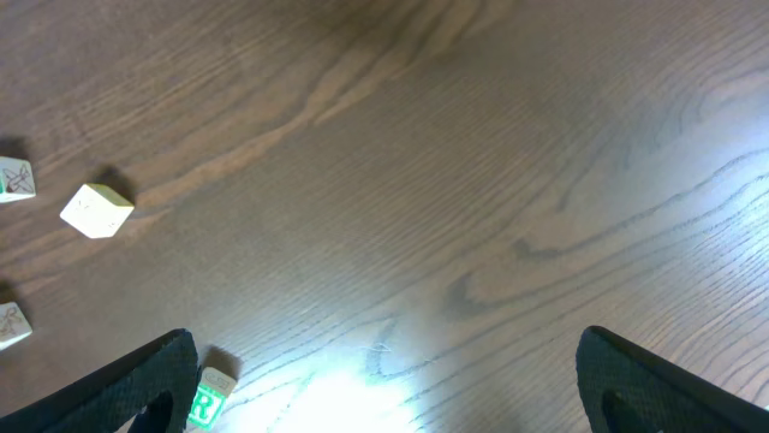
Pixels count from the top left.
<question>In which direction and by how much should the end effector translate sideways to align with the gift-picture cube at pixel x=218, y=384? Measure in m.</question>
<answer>0.132 m to the left</answer>
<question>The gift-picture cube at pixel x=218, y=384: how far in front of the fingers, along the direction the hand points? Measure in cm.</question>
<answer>15.3 cm</answer>
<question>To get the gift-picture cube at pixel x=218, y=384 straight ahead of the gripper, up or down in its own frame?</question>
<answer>down</answer>
